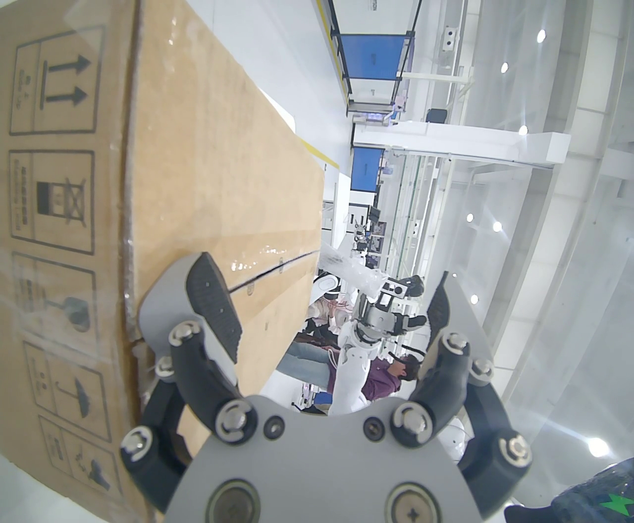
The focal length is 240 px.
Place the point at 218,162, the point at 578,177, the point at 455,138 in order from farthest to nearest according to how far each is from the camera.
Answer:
1. the point at 455,138
2. the point at 578,177
3. the point at 218,162

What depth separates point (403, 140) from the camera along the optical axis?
208.06 inches

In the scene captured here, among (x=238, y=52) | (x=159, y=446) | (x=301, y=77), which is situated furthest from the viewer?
(x=301, y=77)

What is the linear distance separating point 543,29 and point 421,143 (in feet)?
8.858

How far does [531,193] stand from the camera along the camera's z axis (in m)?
4.206

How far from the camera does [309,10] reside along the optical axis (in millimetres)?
2255

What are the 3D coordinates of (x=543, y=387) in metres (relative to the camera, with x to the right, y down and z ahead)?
(3.836, 2.215, 3.839)

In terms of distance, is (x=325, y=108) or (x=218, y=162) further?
(x=325, y=108)

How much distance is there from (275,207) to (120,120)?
0.127 meters

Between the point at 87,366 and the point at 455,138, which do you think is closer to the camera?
the point at 87,366

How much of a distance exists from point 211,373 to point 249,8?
81.67 inches

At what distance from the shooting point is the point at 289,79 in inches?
84.52

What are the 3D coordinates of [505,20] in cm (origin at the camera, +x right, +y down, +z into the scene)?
(340.7, -453.7, 385.6)

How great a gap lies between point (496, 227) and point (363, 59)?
4.178 metres

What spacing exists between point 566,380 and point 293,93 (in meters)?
5.632

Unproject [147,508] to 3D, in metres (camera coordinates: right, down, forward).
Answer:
(-0.077, 0.108, 0.092)

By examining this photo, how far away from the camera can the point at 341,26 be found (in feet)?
9.661

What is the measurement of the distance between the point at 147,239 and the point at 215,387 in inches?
2.12

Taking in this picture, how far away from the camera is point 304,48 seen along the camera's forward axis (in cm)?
235.2

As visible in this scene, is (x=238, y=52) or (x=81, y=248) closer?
(x=81, y=248)

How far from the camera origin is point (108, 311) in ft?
0.242

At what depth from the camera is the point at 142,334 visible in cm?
8.1

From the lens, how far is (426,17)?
4029 mm
